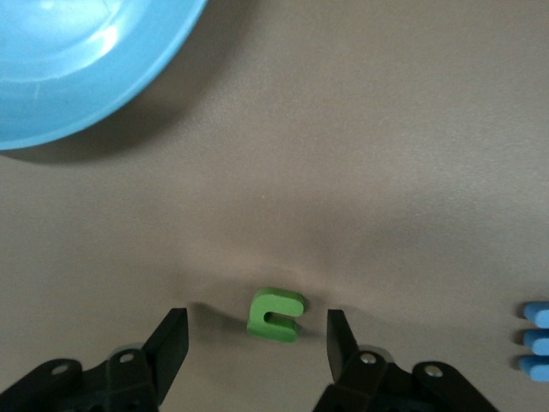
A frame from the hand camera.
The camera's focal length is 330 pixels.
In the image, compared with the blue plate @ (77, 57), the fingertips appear lower.
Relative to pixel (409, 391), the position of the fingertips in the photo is higher.
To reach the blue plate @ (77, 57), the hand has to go left.
